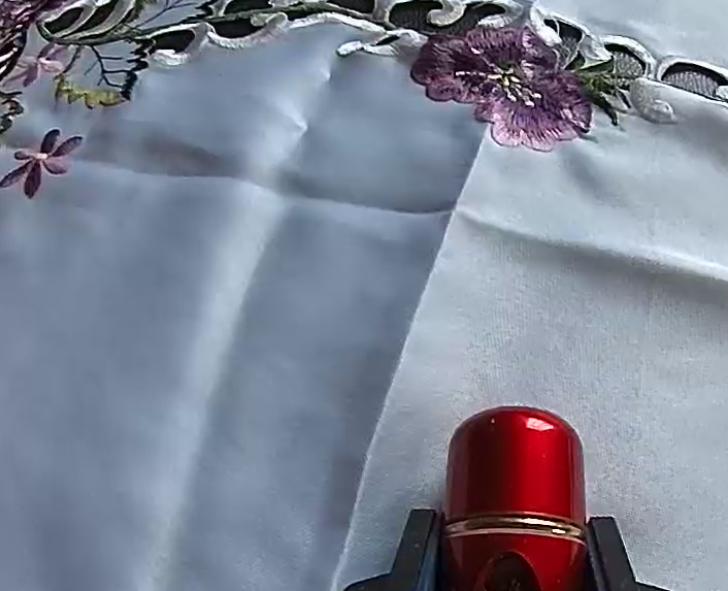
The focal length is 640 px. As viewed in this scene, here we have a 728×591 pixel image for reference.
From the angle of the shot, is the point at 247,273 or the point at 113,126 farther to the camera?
the point at 113,126

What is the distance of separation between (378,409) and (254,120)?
9.8cm

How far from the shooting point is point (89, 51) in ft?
0.701

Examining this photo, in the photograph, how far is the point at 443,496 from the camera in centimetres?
11.2

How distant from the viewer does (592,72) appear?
0.611 feet

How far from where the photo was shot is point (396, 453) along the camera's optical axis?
12.5cm

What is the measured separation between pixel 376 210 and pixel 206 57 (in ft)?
0.307

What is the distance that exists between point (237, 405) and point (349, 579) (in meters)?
0.044

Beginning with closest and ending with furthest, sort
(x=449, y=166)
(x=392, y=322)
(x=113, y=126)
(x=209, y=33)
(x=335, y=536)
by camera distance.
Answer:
(x=335, y=536)
(x=392, y=322)
(x=449, y=166)
(x=113, y=126)
(x=209, y=33)

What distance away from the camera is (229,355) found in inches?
5.53

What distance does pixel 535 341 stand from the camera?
0.448ft

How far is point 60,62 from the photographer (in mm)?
212

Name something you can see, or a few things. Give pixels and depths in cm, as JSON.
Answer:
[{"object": "glossy red capsule-shaped bottle", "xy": [513, 576], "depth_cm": 9.2}]

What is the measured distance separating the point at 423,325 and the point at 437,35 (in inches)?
4.36

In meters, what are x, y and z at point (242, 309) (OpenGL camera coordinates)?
(-0.028, -0.003, -0.147)

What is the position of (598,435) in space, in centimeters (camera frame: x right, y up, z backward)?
(4.9, -2.9, -12.4)

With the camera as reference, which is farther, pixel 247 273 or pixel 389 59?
pixel 389 59

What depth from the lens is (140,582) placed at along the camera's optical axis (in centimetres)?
11.4
